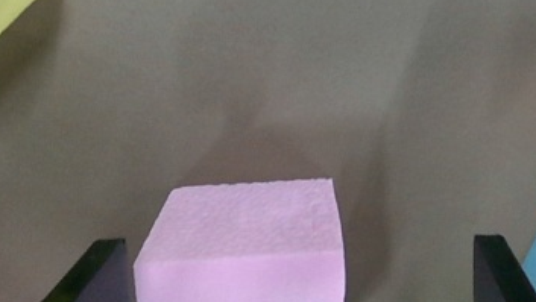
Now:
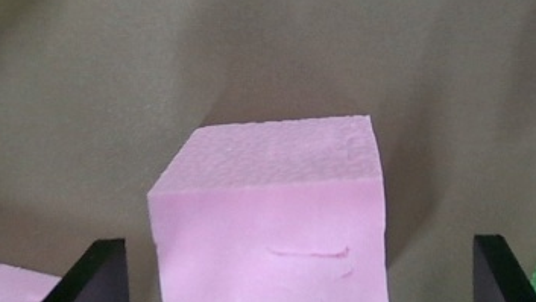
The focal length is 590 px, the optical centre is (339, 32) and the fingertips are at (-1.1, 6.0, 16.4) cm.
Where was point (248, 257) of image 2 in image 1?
out of view
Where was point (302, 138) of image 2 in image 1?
[271, 204]
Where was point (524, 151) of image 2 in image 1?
[470, 211]
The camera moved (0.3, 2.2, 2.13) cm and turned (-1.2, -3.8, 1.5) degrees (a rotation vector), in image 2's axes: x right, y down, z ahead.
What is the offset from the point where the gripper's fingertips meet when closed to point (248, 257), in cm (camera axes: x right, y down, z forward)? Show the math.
In image 1: out of view, so can't triangulate
Depth by eye ≈ 14.3 cm
Right of the camera = (x − centre x) × depth / focal length = (248 − 339) × 14.3 / 590 = -2.2 cm
Down from the camera = (y − centre y) × depth / focal length = (257 − 32) × 14.3 / 590 = 5.5 cm
Offset = (right, down, depth) − fingertips = (-2.2, 5.5, 14.3) − (-1.1, 6.0, 16.4) = (-1.1, -0.5, -2.1) cm
Between the fingers? yes
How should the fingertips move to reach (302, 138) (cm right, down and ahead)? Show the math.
In image 1: (271, 204)
Lens distortion: small
Without the rotation = (271, 204) rotated by (1.2, 3.8, -1.5) degrees = (315, 191)
Disparity in y = 191 − 138 = 53 px
Pixels from centre = 191 − 32 = 159 px
Depth = (focal length × move down − pixels from centre × move ahead) / disparity = (590 × 2.2 − 159 × 2.13) / 53 = (1298 − 338.67) / 53 = 959.33 / 53 = 18.1 cm
Right of the camera = (x − centre x) × depth / focal length = (302 − 339) × 18.1 / 590 = -1.1 cm
Down from the camera = (y − centre y) × depth / focal length = (138 − 32) × 18.1 / 590 = 3.3 cm
Offset = (right, down, depth) − fingertips = (-1.1, 3.3, 18.1) − (-1.1, 6.0, 16.4) = (0.0, -2.7, 1.7) cm
Between the fingers? no
